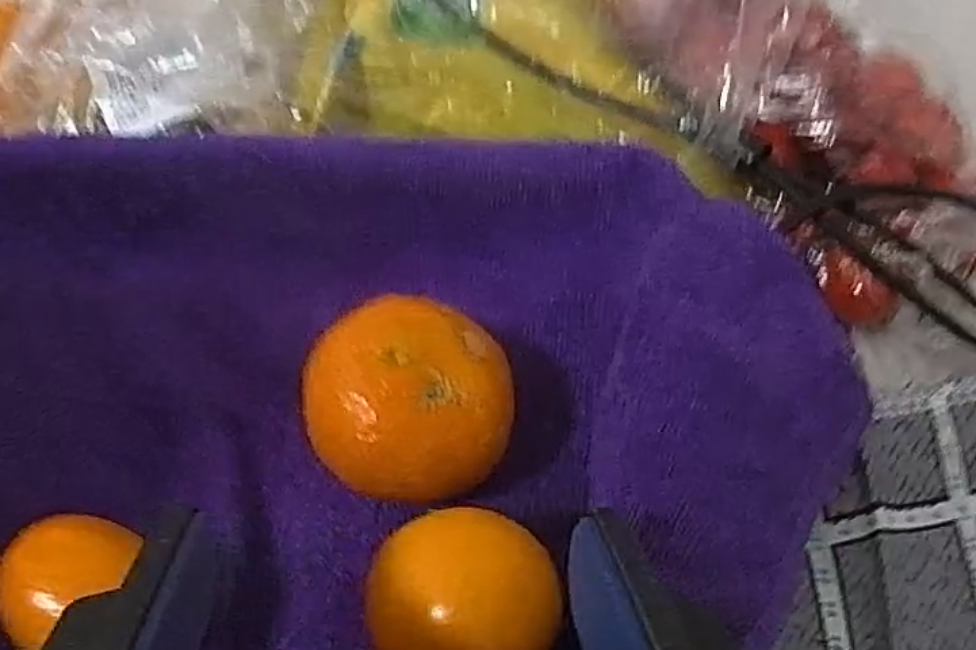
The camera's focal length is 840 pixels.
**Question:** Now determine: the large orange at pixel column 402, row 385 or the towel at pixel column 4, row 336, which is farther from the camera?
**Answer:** The towel

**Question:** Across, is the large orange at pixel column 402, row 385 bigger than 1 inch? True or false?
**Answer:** True

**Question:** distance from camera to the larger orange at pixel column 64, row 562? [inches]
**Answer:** 5.3 inches

